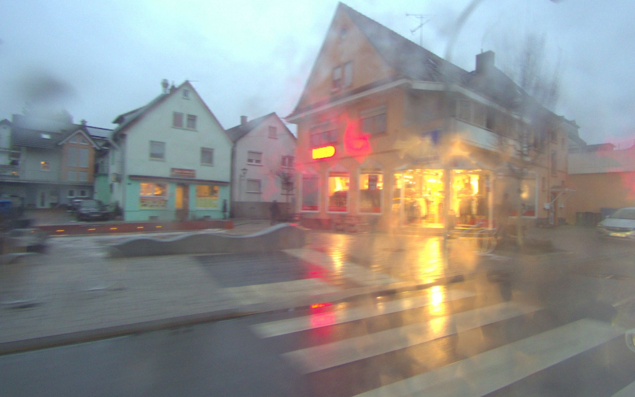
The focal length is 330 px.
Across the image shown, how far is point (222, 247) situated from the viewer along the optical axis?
918 centimetres

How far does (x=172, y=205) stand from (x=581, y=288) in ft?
101

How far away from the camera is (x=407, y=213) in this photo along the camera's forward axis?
51.9ft

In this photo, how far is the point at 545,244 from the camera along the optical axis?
10.2m

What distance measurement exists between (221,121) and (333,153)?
13431 mm

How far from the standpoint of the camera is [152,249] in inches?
342

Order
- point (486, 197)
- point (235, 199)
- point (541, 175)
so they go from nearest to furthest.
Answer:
1. point (486, 197)
2. point (541, 175)
3. point (235, 199)

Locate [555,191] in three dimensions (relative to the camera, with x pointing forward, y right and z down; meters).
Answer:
(23.85, 16.97, -0.50)

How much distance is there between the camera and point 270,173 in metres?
32.7

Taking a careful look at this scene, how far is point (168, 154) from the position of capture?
2647 centimetres

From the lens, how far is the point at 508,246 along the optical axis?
1012cm

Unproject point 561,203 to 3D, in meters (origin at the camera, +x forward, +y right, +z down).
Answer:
(24.80, 18.08, 0.34)

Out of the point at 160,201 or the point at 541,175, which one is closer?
the point at 541,175

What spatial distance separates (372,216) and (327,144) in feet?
18.0

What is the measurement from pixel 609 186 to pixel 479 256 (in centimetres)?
2080

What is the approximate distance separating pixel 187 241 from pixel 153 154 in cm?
1983

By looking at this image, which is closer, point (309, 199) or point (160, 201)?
point (309, 199)

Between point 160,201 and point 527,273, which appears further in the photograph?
point 160,201

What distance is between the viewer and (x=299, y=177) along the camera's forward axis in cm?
2150

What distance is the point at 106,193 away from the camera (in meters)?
30.1

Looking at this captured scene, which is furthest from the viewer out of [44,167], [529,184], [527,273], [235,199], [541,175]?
[44,167]

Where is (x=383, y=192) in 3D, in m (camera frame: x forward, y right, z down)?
(17.41, 3.43, -0.31)

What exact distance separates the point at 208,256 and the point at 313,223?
10223mm
